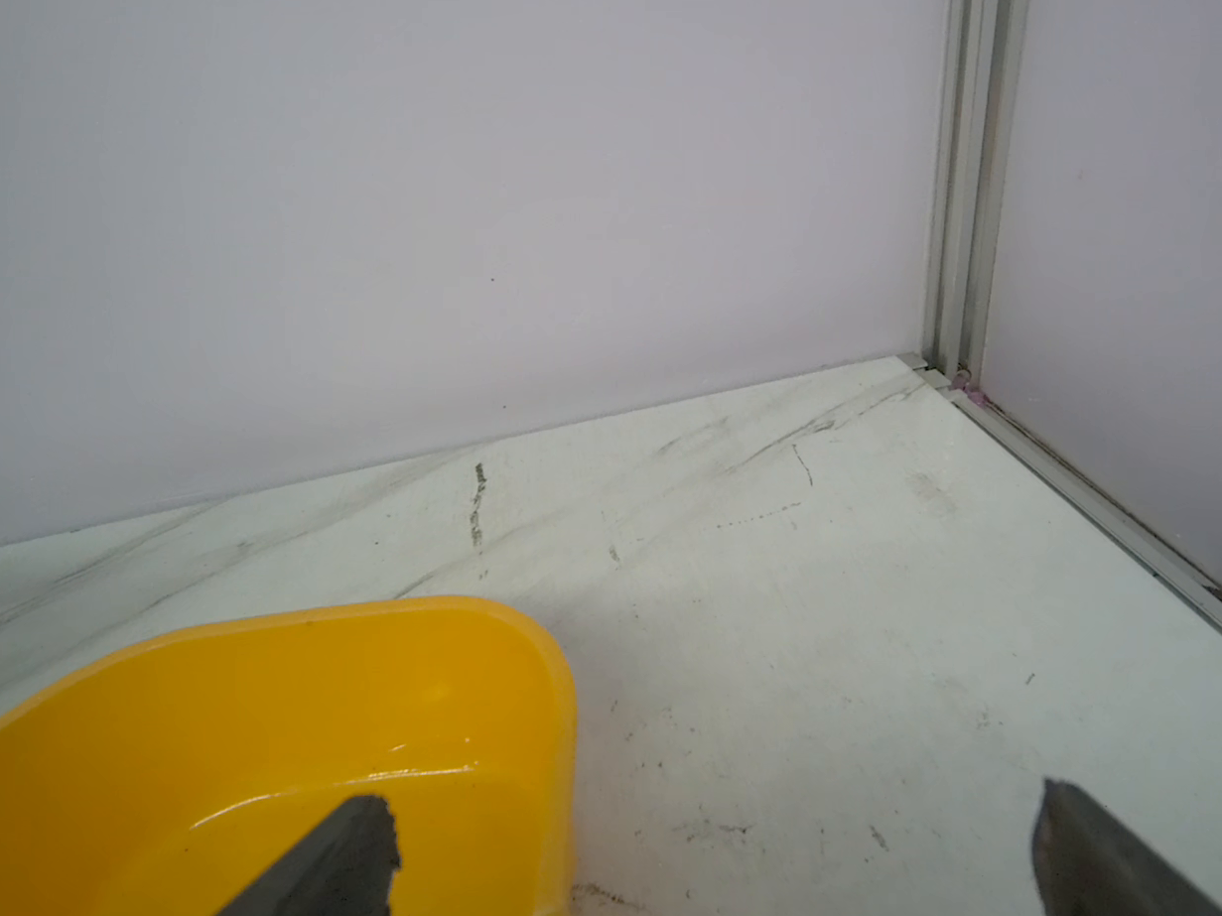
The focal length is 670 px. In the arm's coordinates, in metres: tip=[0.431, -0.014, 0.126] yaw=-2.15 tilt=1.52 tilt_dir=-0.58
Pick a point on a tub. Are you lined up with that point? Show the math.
Tub: at (175, 794)
Where the gripper would land if lowered vertically: below the picture
Error right in the picture ≈ -0.170 m
Error up in the picture ≈ 0.074 m
Picture right, in the arm's axes = (cos(yaw), sin(yaw)) = (cos(-2.15), sin(-2.15)) = (-0.547, -0.837)
Picture up, in the arm's axes = (-sin(yaw), cos(yaw)) = (0.837, -0.547)
Move = error right × picture right + error up × picture up = -0.170 × (-0.547, -0.837) + 0.074 × (0.837, -0.547) = (0.155, 0.102) m
Goal = tip + move = (0.431, -0.014) + (0.155, 0.102) = (0.586, 0.088) m
Distance to move = √(0.155² + 0.102²) = 0.186 m
Lined up (within 0.02 m)? 0.186 ≥ 0.02, so no
